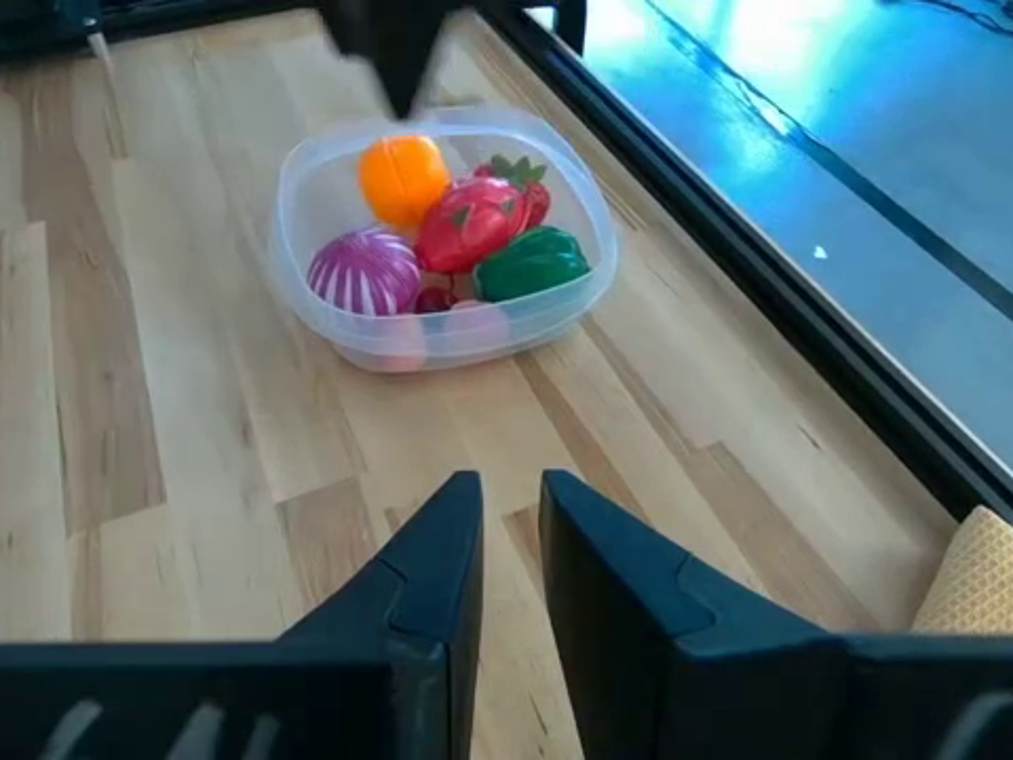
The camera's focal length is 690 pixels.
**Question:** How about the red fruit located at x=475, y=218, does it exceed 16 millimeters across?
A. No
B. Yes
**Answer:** B

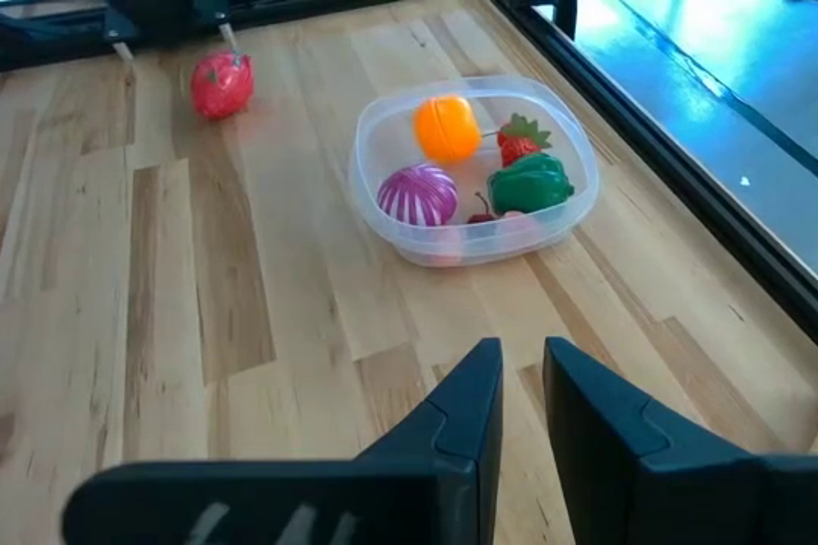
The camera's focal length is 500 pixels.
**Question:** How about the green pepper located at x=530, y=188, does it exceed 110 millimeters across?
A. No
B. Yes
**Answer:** A

